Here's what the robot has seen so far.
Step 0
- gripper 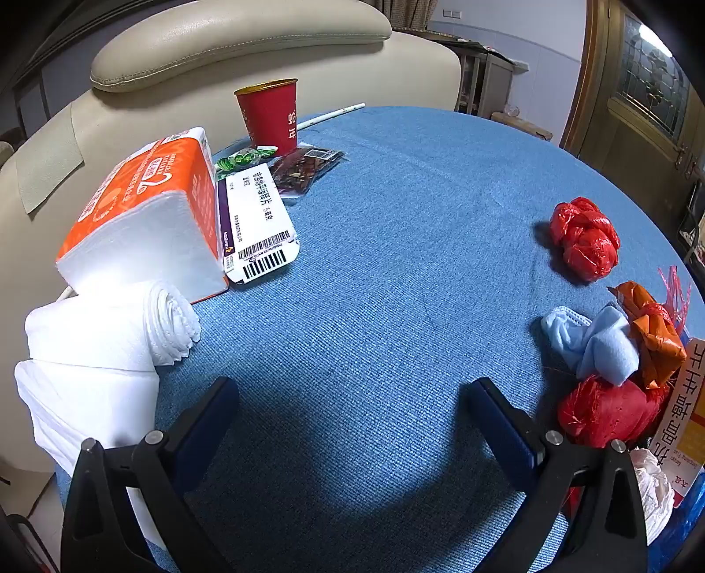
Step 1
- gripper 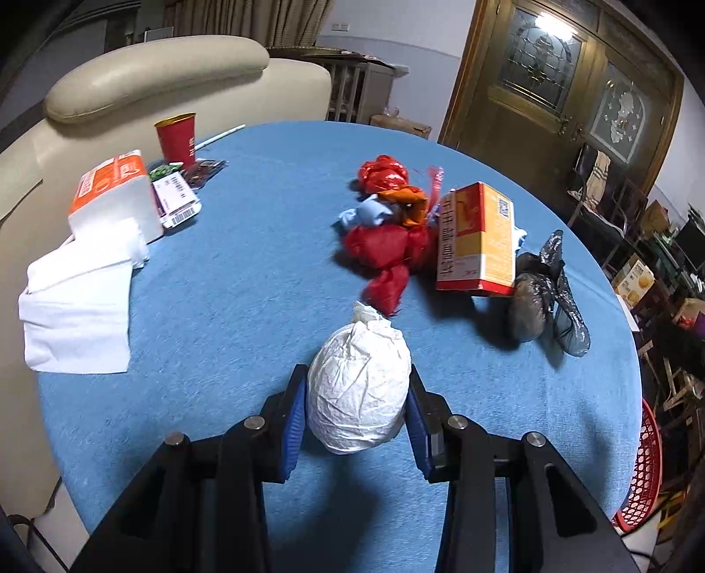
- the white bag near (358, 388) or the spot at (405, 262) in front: the white bag near (358, 388)
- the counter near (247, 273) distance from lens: 0.199 m
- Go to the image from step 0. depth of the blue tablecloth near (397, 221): 0.180 m
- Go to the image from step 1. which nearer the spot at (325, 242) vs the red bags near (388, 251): the red bags near (388, 251)
